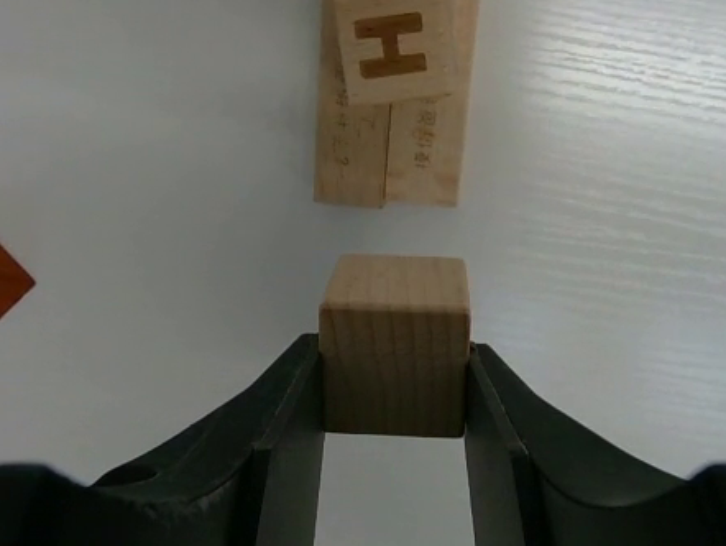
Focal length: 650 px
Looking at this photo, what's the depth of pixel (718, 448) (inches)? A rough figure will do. 9 inches.
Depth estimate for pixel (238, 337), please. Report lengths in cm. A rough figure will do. 26 centimeters.
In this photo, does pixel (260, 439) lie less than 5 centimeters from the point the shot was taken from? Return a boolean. False
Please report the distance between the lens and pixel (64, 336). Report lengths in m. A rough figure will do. 0.28 meters.
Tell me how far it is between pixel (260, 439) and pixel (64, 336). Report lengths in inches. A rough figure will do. 9 inches.
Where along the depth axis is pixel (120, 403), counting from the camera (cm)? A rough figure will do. 28 centimeters.
